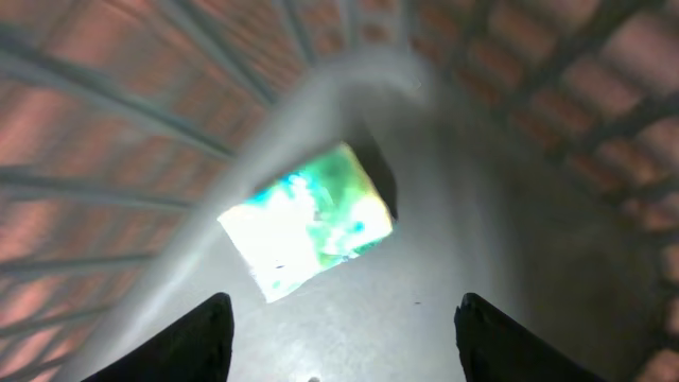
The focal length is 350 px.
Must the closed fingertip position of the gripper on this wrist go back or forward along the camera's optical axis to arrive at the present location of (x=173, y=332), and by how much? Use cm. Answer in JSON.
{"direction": "back", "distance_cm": 2.5}

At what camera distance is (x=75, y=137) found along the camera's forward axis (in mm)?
107

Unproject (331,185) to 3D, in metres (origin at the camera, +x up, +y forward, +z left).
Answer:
(0.003, 0.178, 0.005)

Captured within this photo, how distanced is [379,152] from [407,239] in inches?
2.05

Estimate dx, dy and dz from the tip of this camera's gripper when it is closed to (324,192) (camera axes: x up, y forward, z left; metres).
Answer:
(0.033, 0.082, 0.008)

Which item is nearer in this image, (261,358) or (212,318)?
(212,318)

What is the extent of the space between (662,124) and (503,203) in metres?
0.08

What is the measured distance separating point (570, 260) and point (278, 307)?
6.41 inches

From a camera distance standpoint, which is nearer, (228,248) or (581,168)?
(581,168)

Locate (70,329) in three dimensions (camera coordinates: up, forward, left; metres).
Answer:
(-0.070, 0.173, 0.138)

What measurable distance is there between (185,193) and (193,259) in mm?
46

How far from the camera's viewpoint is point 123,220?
15.0 cm

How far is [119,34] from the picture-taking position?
96mm

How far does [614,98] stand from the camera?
0.424ft

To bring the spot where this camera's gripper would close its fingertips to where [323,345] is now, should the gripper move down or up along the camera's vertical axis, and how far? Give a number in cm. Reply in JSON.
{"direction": "down", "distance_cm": 5.3}

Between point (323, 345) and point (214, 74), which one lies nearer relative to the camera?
point (214, 74)

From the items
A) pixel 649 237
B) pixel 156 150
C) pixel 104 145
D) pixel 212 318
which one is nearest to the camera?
pixel 212 318

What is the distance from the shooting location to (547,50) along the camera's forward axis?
0.13 m

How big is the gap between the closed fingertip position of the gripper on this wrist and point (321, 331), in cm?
10.9

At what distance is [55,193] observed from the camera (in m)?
0.11

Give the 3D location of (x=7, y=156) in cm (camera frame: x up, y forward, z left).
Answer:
(1.0, 9.4, 9.2)

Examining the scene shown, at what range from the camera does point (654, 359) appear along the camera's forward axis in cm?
16.2

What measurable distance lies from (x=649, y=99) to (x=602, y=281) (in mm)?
108

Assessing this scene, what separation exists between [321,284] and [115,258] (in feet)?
0.34

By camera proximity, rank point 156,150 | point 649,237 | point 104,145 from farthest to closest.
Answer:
point 649,237
point 156,150
point 104,145

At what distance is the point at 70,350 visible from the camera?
186 millimetres

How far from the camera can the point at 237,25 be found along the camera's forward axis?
0.423 ft
